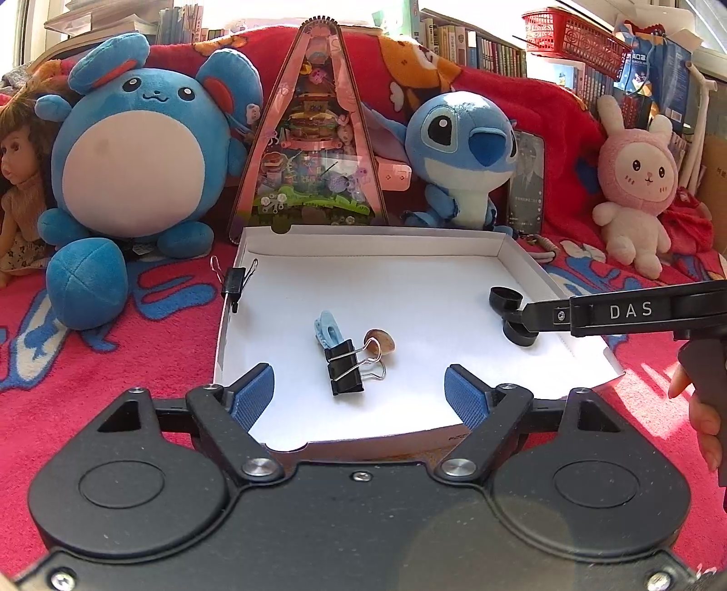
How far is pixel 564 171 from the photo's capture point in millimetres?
474

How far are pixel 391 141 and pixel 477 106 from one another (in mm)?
110

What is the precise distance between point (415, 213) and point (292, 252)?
14.2 centimetres

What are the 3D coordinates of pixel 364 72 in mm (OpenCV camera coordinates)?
(4, -271, 371)

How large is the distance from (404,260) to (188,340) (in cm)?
22.6

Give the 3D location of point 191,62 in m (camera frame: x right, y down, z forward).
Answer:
(-0.184, -0.242, 0.273)

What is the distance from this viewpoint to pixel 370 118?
37.7 cm

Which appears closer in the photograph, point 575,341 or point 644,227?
point 575,341

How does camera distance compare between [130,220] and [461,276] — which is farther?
[461,276]

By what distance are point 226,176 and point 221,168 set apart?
1.8 centimetres

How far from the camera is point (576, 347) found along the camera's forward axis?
26.6 centimetres

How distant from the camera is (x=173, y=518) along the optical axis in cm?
4.0

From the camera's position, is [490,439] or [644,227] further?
[644,227]

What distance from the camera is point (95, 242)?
0.701 ft

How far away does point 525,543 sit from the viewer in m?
0.04

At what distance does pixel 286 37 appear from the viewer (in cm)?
32.4

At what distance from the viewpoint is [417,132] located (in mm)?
345
